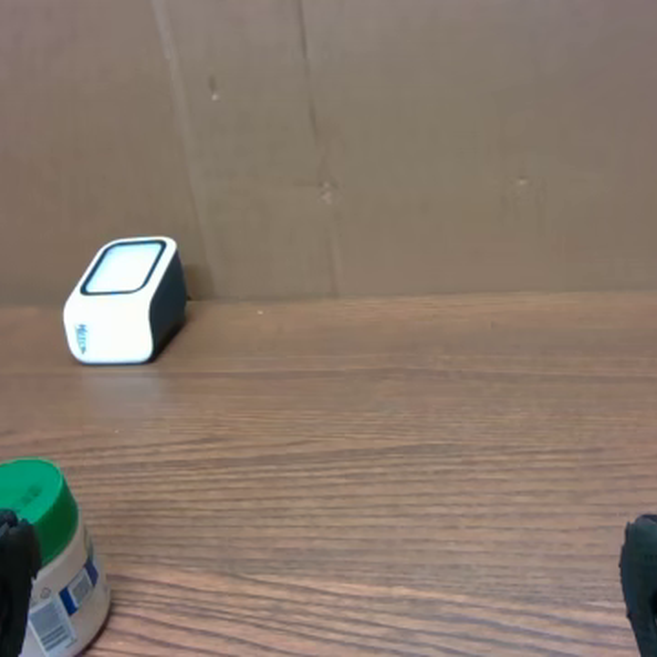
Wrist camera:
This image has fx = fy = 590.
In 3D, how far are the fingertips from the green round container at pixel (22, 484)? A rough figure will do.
About 0.24 m.

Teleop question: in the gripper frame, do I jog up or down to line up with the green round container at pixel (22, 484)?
Down.

